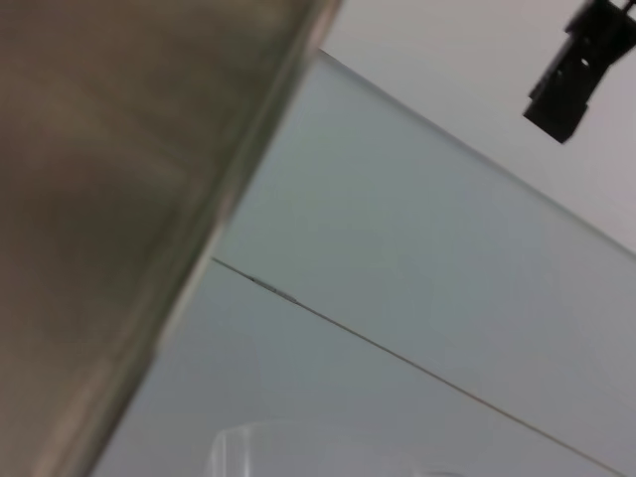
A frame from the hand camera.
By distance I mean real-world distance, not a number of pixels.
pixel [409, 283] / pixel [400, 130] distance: 25.2 cm
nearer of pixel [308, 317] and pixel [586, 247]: Pixel [308, 317]
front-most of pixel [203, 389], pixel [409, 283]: Pixel [203, 389]
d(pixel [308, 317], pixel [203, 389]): 12.5 cm
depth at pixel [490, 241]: 75.6 cm
